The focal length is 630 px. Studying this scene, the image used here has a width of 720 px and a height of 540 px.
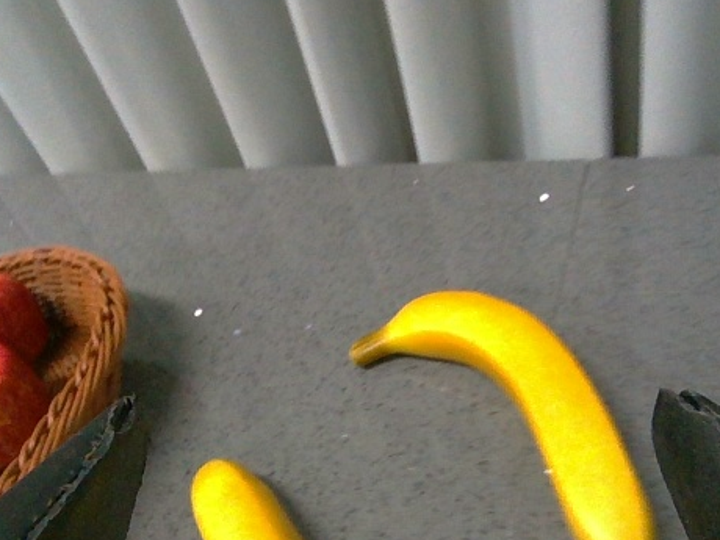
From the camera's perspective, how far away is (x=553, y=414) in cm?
27.5

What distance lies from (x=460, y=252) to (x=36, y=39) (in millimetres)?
485

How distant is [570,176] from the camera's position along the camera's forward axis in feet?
1.530

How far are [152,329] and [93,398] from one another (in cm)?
12.7

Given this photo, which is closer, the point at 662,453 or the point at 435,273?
the point at 662,453

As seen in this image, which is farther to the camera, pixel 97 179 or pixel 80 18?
pixel 97 179

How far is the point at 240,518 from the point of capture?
0.268 metres

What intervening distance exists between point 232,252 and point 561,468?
32.1cm

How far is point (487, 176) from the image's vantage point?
0.494 meters

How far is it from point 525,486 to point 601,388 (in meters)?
0.068

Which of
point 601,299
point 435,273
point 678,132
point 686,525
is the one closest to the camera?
point 686,525

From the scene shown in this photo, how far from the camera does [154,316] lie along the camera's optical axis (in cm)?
46.5

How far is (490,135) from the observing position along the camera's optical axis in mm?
533

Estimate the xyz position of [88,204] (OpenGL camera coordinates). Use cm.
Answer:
(-28.7, 7.0, -64.5)

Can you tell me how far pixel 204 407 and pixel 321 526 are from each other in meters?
0.119

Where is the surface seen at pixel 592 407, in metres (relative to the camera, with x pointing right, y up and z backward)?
(0.100, -0.059, -0.273)

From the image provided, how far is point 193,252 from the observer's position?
1.700 feet

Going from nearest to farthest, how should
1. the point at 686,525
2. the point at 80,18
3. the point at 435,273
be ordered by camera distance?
the point at 686,525
the point at 435,273
the point at 80,18

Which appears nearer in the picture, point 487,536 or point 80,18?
point 487,536

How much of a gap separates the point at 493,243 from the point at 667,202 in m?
0.114

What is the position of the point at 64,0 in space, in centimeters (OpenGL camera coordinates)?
(-26.7, 24.4, -54.7)

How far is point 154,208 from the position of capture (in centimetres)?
59.8

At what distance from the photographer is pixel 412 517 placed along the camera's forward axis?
0.291 m
